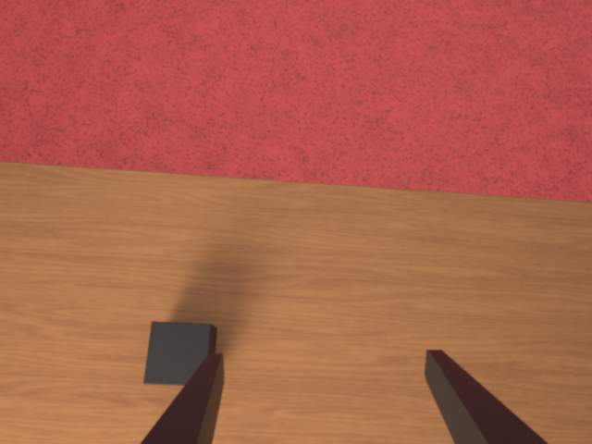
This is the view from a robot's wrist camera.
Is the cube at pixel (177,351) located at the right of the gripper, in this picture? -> No
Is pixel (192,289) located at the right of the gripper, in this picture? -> No
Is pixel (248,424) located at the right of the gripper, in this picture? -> No
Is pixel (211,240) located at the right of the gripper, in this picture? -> No
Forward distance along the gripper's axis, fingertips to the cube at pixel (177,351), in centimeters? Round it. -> 19cm in the pointing direction.
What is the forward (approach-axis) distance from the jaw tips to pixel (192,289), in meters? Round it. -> Roughly 0.26m ahead of the tips.
